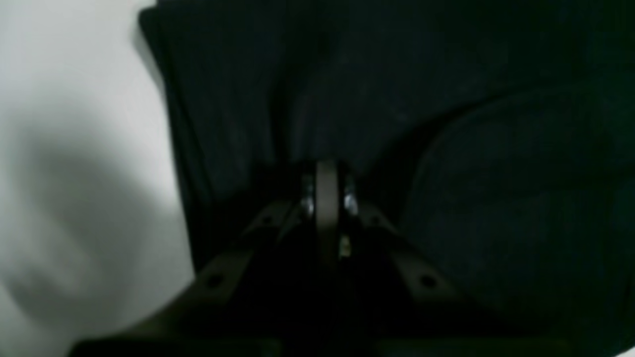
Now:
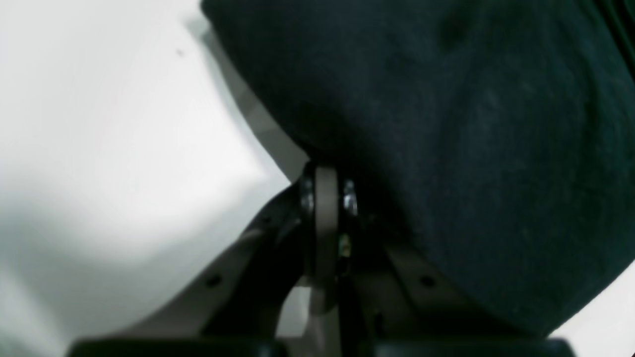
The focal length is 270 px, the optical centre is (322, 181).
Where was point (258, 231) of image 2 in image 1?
on the gripper
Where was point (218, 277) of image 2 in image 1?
on the gripper
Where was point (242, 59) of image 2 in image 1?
moved
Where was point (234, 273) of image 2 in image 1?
on the gripper
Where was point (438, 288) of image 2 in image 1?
on the gripper
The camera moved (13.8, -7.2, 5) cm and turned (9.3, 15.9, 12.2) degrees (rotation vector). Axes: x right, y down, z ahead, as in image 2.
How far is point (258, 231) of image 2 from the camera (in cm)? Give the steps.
Same point in image 1: it moves with the camera, so can't triangulate
Depth ≈ 8.1 cm
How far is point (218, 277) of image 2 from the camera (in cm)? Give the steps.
Same point in image 1: it moves with the camera, so can't triangulate
Depth ≈ 6.2 cm
